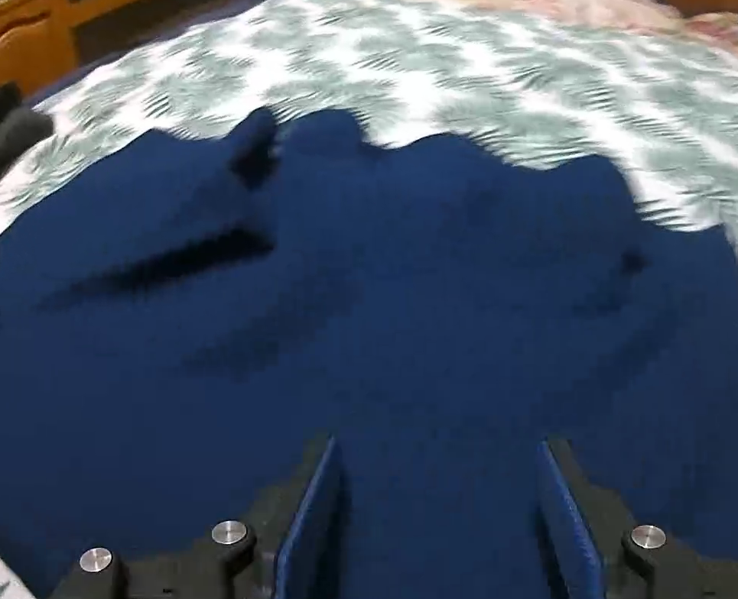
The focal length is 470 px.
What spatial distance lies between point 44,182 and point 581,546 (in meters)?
0.520

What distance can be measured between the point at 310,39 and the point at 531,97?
0.370 meters

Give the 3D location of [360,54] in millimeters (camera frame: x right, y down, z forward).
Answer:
(-21, -330, 579)

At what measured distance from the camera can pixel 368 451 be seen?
0.517 feet

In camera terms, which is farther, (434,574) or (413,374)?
(413,374)

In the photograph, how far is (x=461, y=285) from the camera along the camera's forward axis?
0.218 metres

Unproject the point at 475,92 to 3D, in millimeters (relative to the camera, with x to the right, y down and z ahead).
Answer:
(108, -225, 465)

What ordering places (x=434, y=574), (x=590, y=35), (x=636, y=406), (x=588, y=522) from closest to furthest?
(x=588, y=522) < (x=434, y=574) < (x=636, y=406) < (x=590, y=35)

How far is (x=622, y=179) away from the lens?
233 millimetres

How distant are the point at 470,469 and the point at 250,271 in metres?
0.144

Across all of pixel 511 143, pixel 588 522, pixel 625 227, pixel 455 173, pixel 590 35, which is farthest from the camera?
pixel 590 35

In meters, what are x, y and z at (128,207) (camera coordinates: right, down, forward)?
(-0.152, -0.058, 0.265)

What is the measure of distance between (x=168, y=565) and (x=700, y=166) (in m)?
0.476

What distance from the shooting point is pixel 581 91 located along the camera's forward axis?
474mm

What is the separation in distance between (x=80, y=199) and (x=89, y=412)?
183 millimetres

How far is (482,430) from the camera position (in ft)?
0.521

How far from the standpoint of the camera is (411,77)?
1.642 feet

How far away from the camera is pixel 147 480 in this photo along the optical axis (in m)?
0.151

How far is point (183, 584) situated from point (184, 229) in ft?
0.698

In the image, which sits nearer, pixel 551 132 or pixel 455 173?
pixel 455 173

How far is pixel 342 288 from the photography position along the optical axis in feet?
0.735

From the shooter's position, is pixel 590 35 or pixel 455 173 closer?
pixel 455 173

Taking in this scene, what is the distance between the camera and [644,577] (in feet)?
0.196
